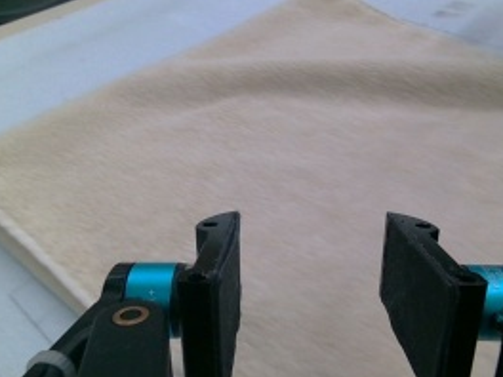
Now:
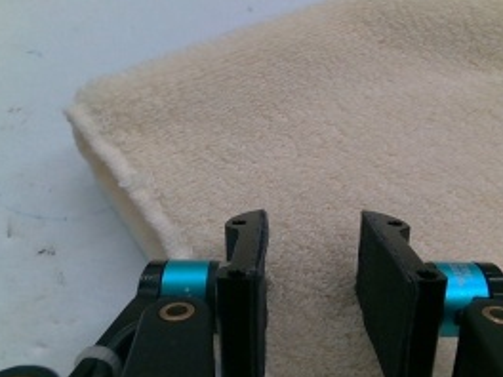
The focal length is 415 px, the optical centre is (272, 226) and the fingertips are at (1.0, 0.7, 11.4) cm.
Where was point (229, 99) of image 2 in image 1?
[35, 150]
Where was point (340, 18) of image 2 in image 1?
[103, 95]
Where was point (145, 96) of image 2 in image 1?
out of view
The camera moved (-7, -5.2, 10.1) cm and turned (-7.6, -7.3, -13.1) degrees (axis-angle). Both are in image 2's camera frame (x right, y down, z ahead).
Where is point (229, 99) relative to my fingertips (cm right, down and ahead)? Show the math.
In image 1: (35, 150)
Lens distortion: small
Corrected for the turn = (35, 150) rotated by (7.6, 7.3, 13.1) degrees = (121, 52)
Disparity in x = 121 - 229 = -108 px
Pixels from centre = 121 - 272 = -151 px
Depth = (focal length * move right - pixels from centre * move ahead) / disparity = (415 * (-7) - (-151) * 10.1) / (-108) = (-2905 - (-1525.1)) / (-108) = -1379.9 / (-108) = 12.8 cm
Right of the camera = (x - centre x) * depth / focal length = (229 - 272) * 12.8 / 415 = -1.3 cm
Down from the camera = (y - centre y) * depth / focal length = (99 - 226) * 12.8 / 415 = -3.9 cm
Offset = (right, down, depth) - fingertips = (-1.3, -3.9, 12.8) - (1.0, 0.7, 11.4) = (-2.3, -4.6, 1.4) cm
Would closing now pinch that exact spot? no
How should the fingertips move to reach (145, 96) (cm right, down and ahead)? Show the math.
In image 1: out of view, so can't triangulate
Depth: about 12.4 cm
Right of the camera = (x - centre x) * depth / focal length = (145 - 272) * 12.4 / 415 = -3.8 cm
Down from the camera = (y - centre y) * depth / focal length = (96 - 226) * 12.4 / 415 = -3.9 cm
Offset = (right, down, depth) - fingertips = (-3.8, -3.9, 12.4) - (1.0, 0.7, 11.4) = (-4.8, -4.6, 1.0) cm
Would closing now pinch that exact spot? no
